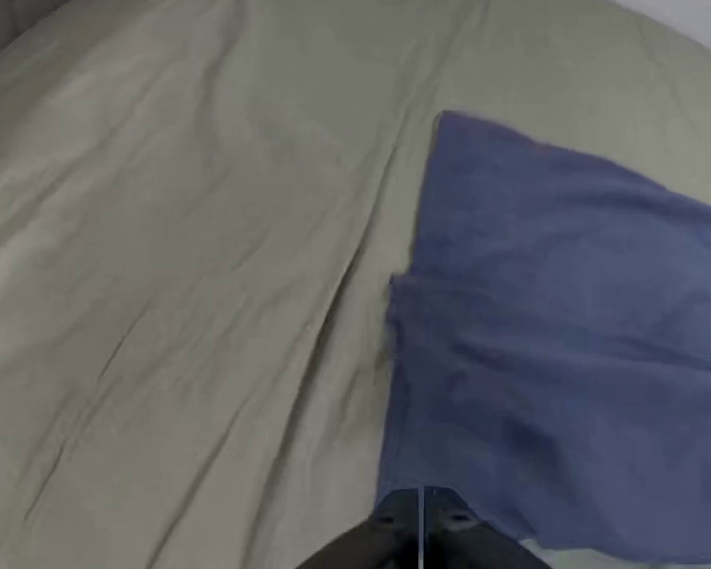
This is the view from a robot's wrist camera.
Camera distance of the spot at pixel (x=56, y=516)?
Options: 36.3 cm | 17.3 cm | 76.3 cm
17.3 cm
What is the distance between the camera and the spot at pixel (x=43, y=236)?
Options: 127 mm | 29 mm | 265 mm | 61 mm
265 mm
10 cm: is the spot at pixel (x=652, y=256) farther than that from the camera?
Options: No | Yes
Yes
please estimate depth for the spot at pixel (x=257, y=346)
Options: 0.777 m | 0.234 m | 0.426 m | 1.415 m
0.234 m
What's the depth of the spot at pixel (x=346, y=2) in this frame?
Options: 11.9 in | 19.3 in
19.3 in
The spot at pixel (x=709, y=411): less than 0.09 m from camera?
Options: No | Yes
No
